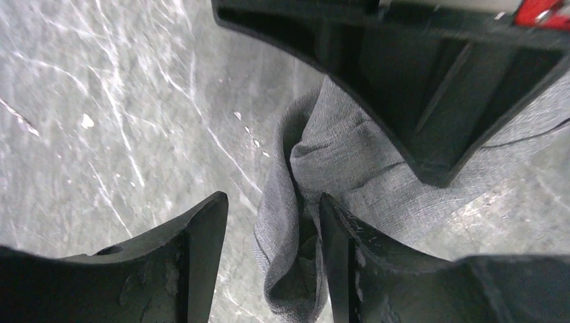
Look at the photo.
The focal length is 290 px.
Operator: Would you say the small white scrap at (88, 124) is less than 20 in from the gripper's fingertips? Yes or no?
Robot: Yes
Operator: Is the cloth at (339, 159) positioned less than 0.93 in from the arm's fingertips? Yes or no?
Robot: No
